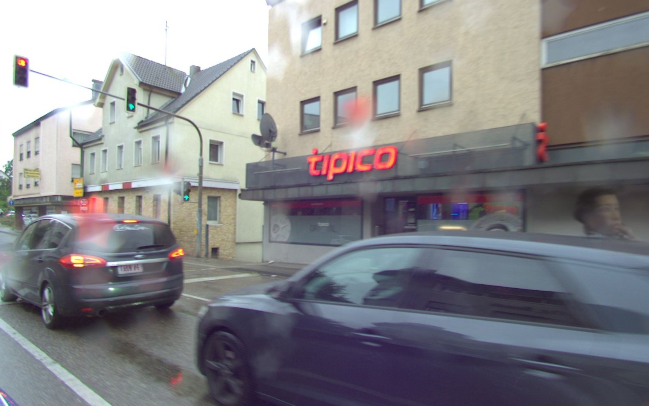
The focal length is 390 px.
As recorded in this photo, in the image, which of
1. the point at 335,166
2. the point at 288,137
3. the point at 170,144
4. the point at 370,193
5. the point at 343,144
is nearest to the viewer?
the point at 370,193

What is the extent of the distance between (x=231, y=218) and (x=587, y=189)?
54.7ft

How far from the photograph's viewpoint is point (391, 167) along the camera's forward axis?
32.4ft

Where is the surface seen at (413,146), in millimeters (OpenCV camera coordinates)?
(2343, -1450, 10435)

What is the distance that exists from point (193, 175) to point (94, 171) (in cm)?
1012

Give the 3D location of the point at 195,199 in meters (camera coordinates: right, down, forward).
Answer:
(-6.50, -0.18, 19.57)

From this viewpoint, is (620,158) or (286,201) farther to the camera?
(286,201)

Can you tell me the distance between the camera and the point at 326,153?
41.7 ft

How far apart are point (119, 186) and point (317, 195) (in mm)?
15515

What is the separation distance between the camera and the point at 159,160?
2023 cm

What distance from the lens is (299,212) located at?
1541cm

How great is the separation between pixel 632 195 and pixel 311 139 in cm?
867

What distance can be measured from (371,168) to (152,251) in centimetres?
617

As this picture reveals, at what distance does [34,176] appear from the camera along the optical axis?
31.9 meters

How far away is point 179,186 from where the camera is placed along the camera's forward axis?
53.4 feet

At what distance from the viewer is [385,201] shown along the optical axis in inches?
474

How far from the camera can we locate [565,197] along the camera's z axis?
8545 mm

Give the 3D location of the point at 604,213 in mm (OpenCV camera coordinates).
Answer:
(5618, 210, 7952)

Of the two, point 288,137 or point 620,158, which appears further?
point 288,137

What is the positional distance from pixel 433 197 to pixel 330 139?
13.2 ft

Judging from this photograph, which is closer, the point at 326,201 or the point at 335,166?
the point at 335,166

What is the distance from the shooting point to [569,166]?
7.58 metres

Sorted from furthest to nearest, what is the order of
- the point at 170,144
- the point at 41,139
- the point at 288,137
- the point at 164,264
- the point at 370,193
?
the point at 41,139 → the point at 170,144 → the point at 288,137 → the point at 370,193 → the point at 164,264
